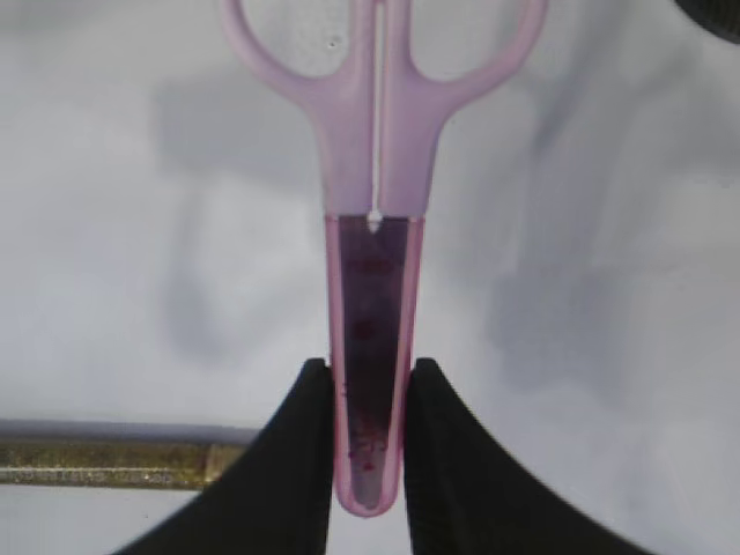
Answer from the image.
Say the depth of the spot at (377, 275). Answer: roughly 4.2 inches
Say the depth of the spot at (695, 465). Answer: roughly 7.5 inches
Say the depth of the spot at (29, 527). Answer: roughly 7.7 inches
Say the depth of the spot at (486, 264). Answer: roughly 6.8 inches
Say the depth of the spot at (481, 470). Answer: roughly 3.0 inches
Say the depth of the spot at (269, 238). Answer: roughly 6.7 inches
